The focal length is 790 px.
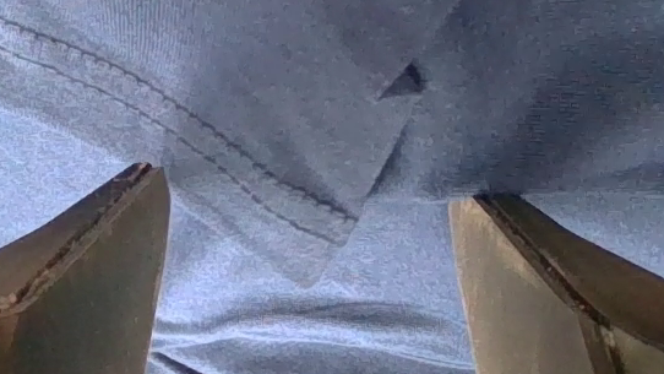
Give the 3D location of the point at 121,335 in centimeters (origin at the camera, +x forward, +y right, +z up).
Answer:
(11.9, -3.1, -2.2)

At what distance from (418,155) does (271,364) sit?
110mm

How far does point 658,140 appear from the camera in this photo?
0.13 meters

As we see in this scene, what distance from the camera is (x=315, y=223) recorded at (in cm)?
16.7

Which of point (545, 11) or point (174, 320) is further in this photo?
point (174, 320)

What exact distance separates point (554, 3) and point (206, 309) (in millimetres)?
135

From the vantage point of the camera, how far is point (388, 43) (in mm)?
125

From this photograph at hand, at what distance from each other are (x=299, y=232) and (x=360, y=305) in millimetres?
35

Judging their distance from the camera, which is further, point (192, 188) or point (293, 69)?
point (192, 188)

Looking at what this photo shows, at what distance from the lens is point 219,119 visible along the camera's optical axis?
0.489 ft

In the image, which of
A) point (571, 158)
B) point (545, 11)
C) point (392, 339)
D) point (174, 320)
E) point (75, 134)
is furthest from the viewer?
point (174, 320)

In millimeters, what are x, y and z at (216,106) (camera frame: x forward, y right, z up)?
(147, -22, 15)

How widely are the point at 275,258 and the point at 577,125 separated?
0.251 ft

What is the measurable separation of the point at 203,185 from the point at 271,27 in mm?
48

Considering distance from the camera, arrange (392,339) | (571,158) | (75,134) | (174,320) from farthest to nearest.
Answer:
(174,320)
(392,339)
(75,134)
(571,158)

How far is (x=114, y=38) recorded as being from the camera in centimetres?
13.9

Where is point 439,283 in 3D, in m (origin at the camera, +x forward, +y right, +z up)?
(0.178, 0.023, -0.021)

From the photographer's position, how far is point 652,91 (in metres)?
0.12

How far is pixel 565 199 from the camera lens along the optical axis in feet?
0.48

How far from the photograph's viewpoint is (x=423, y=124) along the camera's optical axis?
140mm

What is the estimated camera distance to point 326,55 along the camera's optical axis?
13.0cm

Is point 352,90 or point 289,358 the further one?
point 289,358

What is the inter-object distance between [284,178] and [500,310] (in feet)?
0.19
